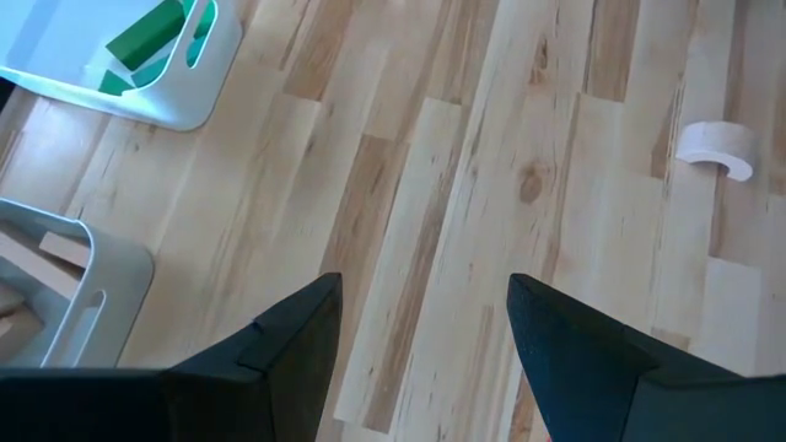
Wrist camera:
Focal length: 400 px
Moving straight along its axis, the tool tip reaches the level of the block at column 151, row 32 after 11.4 inches.
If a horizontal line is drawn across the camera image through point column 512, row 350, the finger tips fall above it.
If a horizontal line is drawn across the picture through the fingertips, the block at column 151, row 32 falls above it.
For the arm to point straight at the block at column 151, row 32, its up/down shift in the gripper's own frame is 3.8 inches up.
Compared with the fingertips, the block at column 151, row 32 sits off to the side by 9.0 inches left.
